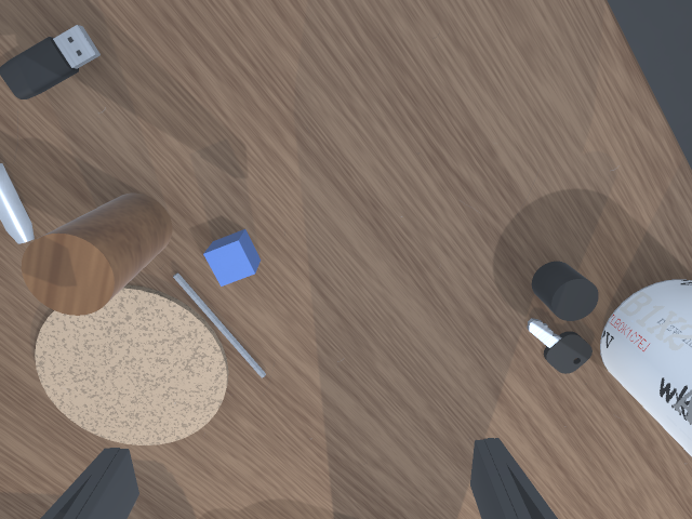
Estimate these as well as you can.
The distance from the camera to the key at 561,347 is 9 inches.
The distance from the camera to the cap at 564,291 is 8 inches.
The distance from the camera to the cube at 233,257 is 8 inches.
The distance from the camera to the coaster at 134,368 is 9 inches.
The distance from the camera to the plug at 49,63 is 7 inches.
